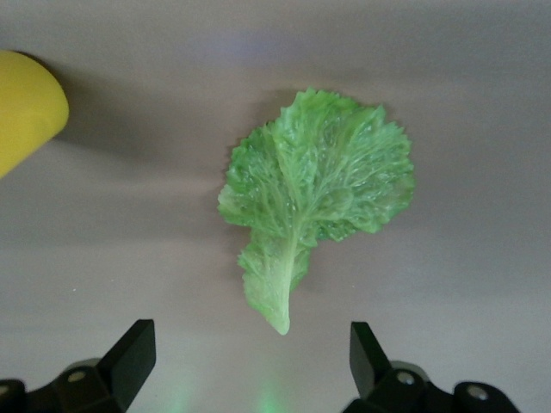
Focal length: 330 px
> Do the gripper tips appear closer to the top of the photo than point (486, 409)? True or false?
true
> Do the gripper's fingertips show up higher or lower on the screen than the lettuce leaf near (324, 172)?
lower
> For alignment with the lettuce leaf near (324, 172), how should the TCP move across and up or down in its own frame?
3.9 cm right, then 7.6 cm up
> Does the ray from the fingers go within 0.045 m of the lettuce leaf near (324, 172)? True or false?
false
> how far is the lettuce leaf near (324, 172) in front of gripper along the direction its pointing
4.3 cm
